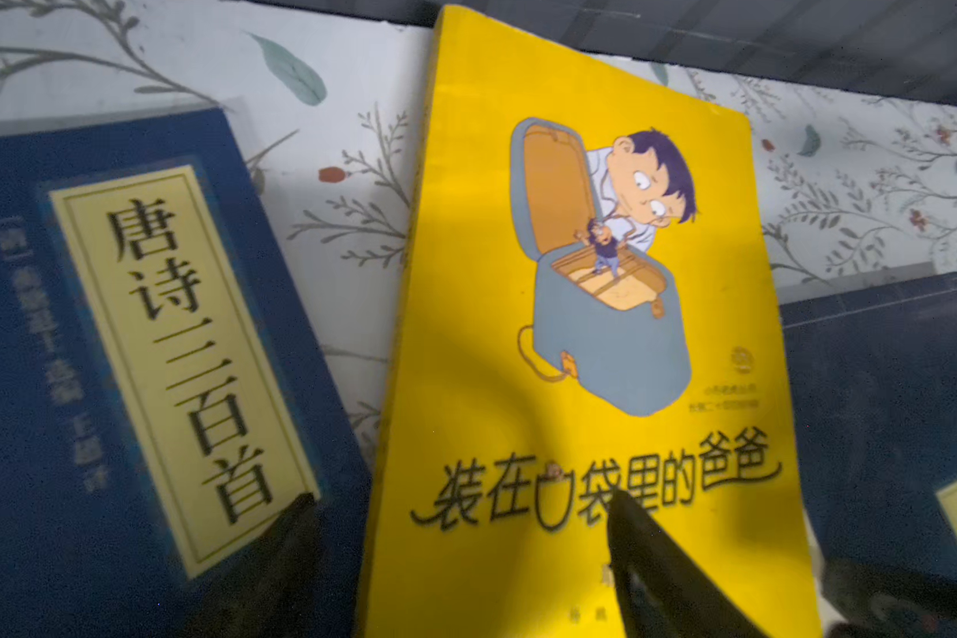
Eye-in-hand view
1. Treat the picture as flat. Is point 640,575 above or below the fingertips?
In the picture, point 640,575 is below the fingertips.
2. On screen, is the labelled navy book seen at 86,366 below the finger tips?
No.
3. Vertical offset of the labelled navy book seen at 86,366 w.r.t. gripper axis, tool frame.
In tool coordinates, the vertical delta from the gripper's pointing axis to the labelled navy book seen at 86,366 is 3.7 centimeters up.
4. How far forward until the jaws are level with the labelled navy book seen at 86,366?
Looking down the gripper's axis, the fingertips are behind the labelled navy book seen at 86,366 by 0.6 centimeters.
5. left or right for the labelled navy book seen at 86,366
With respect to the fingers, the labelled navy book seen at 86,366 is located on the left.
